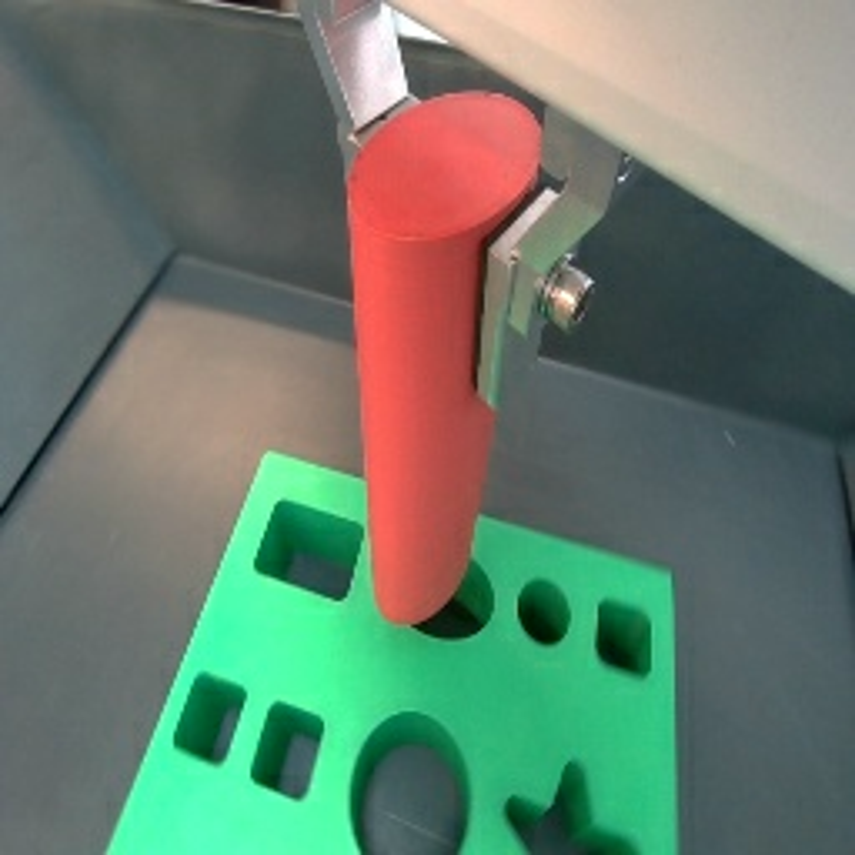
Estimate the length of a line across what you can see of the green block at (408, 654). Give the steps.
Real span ≈ 23.7 cm
Edges: (185, 654), (672, 654)
Span in pixels = 672 − 185 = 487 px
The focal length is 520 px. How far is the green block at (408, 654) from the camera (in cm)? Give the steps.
Depth = focal length × real span ÷ span in pixels = 520 × 23.7 ÷ 487 = 25.3 cm
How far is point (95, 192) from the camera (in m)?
0.413
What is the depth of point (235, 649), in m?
0.253
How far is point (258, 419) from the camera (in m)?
0.376
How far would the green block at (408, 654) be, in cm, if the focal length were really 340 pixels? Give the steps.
Depth = focal length × real span ÷ span in pixels = 340 × 23.7 ÷ 487 = 16.5 cm
